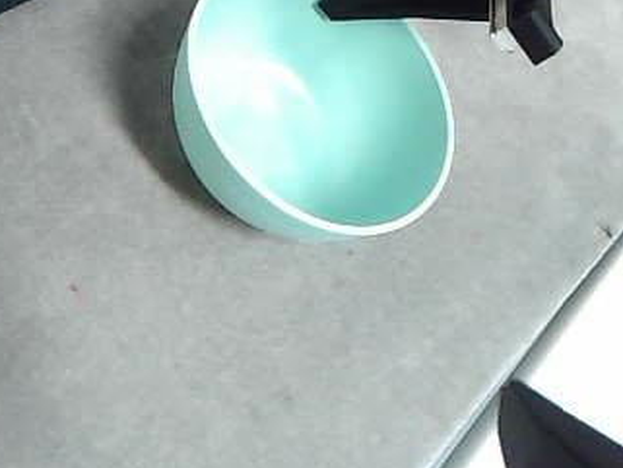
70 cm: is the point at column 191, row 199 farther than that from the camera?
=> no
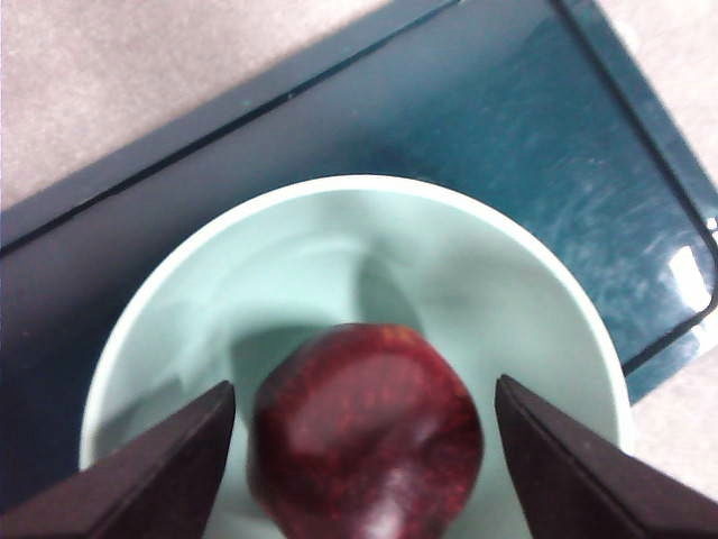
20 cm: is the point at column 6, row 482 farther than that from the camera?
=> no
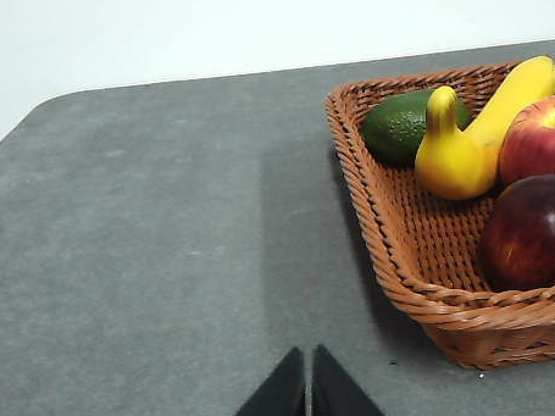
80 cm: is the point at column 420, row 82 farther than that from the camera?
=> no
